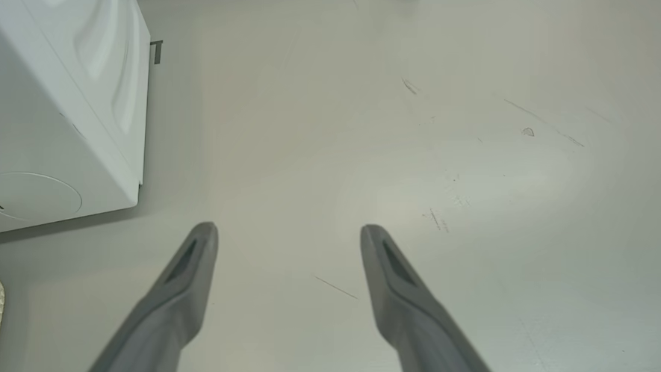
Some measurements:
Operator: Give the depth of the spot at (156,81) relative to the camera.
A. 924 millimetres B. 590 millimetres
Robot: B
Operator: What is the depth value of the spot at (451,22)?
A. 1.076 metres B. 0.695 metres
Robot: B
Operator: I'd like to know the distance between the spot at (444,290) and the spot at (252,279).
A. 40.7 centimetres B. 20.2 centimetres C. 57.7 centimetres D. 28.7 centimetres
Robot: B
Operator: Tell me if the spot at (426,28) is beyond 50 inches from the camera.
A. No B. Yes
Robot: A
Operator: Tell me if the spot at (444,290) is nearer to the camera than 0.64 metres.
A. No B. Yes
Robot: B
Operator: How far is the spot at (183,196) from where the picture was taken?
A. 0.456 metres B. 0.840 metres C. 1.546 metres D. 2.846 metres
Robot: A
